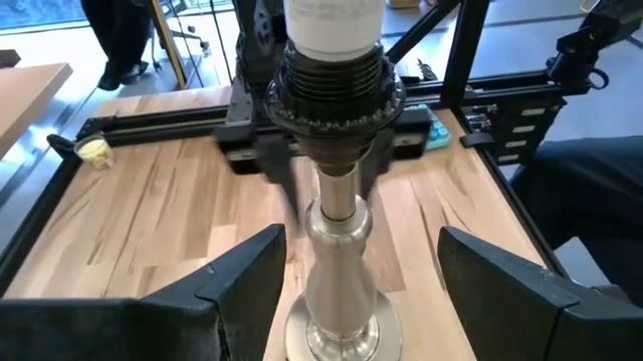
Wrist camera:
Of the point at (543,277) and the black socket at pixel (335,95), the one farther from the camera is the black socket at pixel (335,95).
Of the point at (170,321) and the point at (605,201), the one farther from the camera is the point at (605,201).
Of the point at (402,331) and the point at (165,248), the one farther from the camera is the point at (165,248).
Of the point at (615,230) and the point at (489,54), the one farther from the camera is the point at (489,54).
